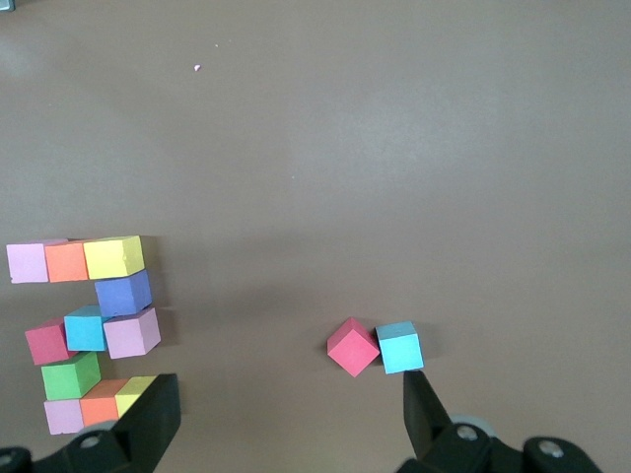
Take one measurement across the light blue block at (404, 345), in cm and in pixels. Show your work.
True span ≈ 6.4 cm
Edges: (381, 350), (420, 343)
Span in the image = sqrt((420 - 381)^2 + (350 - 343)^2) = 40 px
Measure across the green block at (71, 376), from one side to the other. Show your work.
True span ≈ 6.6 cm
Edges: (67, 360), (77, 398)
Span in the image = sqrt((77 - 67)^2 + (398 - 360)^2) = 39 px
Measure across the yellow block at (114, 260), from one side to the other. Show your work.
True span ≈ 6.1 cm
Edges: (111, 238), (117, 277)
Span in the image = sqrt((117 - 111)^2 + (277 - 238)^2) = 39 px
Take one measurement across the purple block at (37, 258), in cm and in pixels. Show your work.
True span ≈ 6.5 cm
Edges: (36, 241), (39, 282)
Span in the image = sqrt((39 - 36)^2 + (282 - 241)^2) = 41 px
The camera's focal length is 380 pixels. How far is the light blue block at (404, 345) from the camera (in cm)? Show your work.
Depth = focal length * true span / span in the image = 380 * 6.4 / 40 = 60.8 cm
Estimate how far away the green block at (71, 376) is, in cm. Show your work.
Depth = focal length * true span / span in the image = 380 * 6.6 / 39 = 64.3 cm
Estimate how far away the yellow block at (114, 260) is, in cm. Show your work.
Depth = focal length * true span / span in the image = 380 * 6.1 / 39 = 59.4 cm
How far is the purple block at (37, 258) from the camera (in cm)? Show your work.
Depth = focal length * true span / span in the image = 380 * 6.5 / 41 = 60.2 cm
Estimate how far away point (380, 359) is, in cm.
65.9
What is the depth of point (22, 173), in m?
0.639
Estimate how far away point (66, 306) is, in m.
0.669
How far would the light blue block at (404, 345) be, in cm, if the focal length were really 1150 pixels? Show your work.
Depth = focal length * true span / span in the image = 1150 * 6.4 / 40 = 184.0 cm
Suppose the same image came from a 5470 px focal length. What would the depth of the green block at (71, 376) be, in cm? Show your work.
Depth = focal length * true span / span in the image = 5470 * 6.6 / 39 = 925.7 cm
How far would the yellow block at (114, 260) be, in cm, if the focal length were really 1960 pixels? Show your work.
Depth = focal length * true span / span in the image = 1960 * 6.1 / 39 = 306.6 cm
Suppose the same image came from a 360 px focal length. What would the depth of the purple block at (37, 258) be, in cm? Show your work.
Depth = focal length * true span / span in the image = 360 * 6.5 / 41 = 57.1 cm
